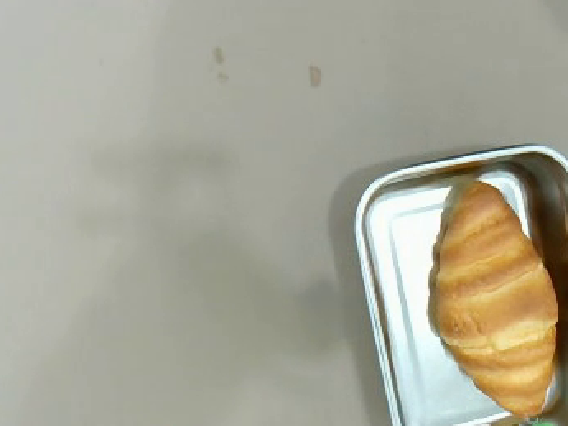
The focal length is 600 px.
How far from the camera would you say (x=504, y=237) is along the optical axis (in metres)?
0.316

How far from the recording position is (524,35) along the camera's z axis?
0.348m

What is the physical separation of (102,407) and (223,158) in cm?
17.5

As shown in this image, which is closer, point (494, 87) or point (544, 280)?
point (544, 280)

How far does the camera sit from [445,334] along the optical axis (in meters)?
0.327

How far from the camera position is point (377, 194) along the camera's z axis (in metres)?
0.350

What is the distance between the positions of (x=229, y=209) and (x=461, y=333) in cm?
15.2

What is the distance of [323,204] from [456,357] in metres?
0.119

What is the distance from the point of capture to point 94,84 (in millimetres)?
353

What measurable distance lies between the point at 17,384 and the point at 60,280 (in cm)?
7.9

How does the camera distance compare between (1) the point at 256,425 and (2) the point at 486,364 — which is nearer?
(2) the point at 486,364

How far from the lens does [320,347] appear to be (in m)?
0.356

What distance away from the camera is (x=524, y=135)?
35.0 centimetres

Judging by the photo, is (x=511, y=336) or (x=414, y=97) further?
(x=414, y=97)

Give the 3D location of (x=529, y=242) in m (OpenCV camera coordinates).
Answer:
(0.138, 0.015, 0.319)

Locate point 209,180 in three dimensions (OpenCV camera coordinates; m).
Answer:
(-0.044, -0.020, 0.354)

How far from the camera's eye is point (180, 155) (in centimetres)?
35.3

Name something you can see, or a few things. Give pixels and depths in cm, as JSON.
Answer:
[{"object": "tin", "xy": [400, 287], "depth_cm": 35.3}]
